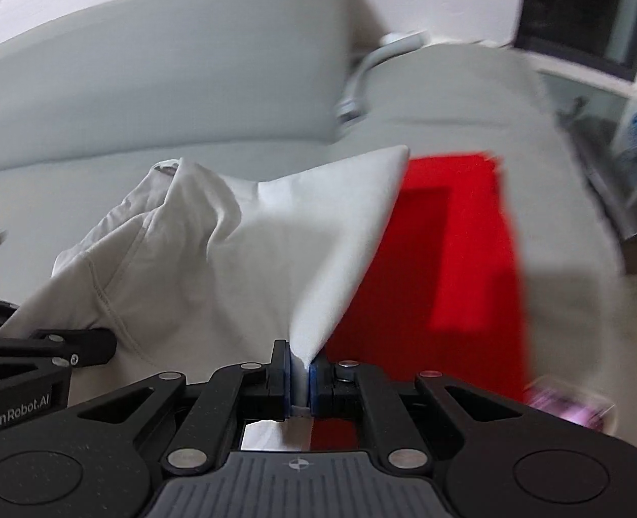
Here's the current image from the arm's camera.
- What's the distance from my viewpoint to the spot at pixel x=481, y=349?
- ~20.4cm
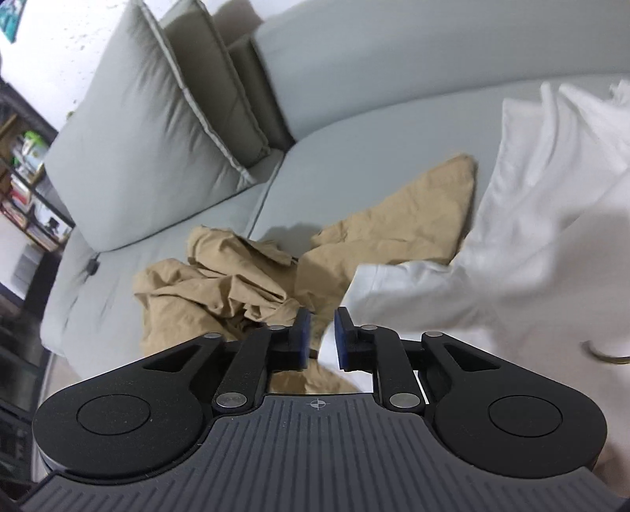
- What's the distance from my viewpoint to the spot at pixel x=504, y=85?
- ~37.0cm
